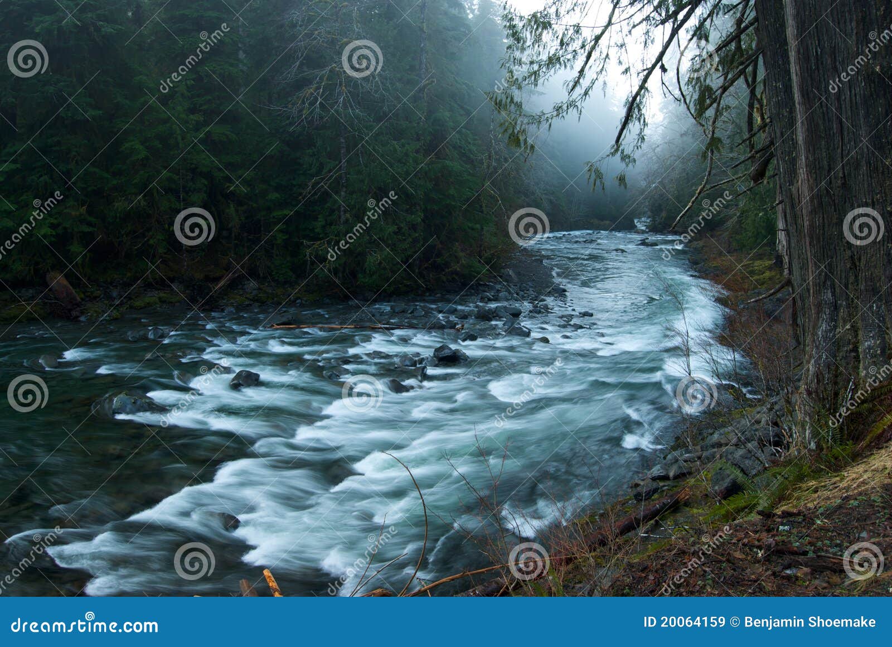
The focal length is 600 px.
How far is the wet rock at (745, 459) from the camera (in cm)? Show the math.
Edge pixels: (725, 448), (761, 471)
True span ≈ 33.9 cm
Apparent span = √((761 − 725)² + (471 − 448)²) = 43 px
Depth = focal length × true span / apparent span = 600 × 33.9 / 43 = 473.0 cm
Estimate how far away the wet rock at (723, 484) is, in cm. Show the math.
Edge pixels: (710, 486), (742, 486)
True span ≈ 23.9 cm
Apparent span = 742 − 710 = 32 px
Depth = focal length × true span / apparent span = 600 × 23.9 / 32 = 448.1 cm
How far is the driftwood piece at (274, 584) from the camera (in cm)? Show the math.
Edge pixels: (264, 569), (278, 596)
True span ≈ 21.9 cm
Apparent span = √((278 − 264)² + (596 − 569)²) = 30 px
Depth = focal length × true span / apparent span = 600 × 21.9 / 30 = 438.0 cm
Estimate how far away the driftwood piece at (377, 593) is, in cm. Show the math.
Edge pixels: (361, 595), (393, 594)
True span ≈ 22.2 cm
Apparent span = √((393 − 361)² + (595 − 594)²) = 32 px
Depth = focal length × true span / apparent span = 600 × 22.2 / 32 = 416.2 cm
